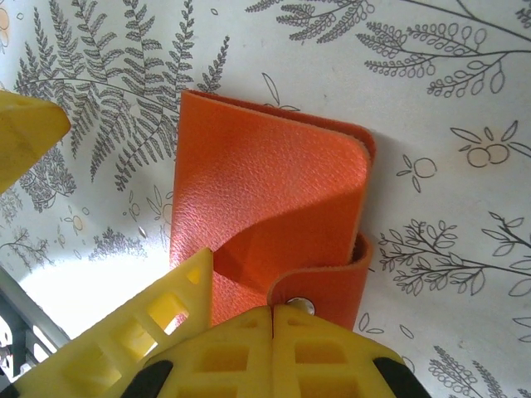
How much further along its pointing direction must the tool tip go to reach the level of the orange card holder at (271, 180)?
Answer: About 2.4 centimeters
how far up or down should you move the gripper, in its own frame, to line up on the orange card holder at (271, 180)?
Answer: Up by 3.5 centimeters
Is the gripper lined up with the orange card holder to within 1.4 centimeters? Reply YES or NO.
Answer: NO
